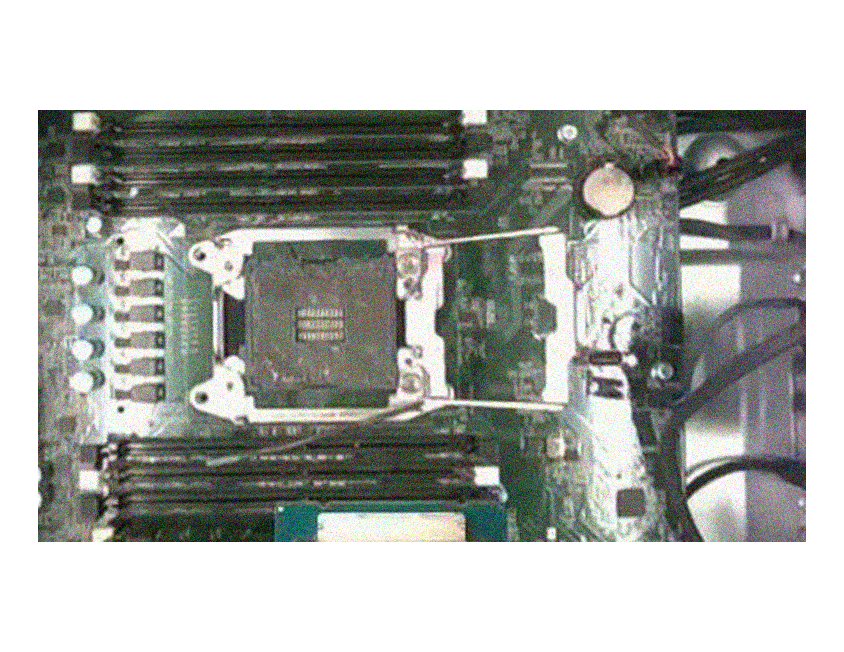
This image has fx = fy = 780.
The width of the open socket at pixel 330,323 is 9 centimeters.
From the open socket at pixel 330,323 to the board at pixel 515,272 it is 8 centimeters.
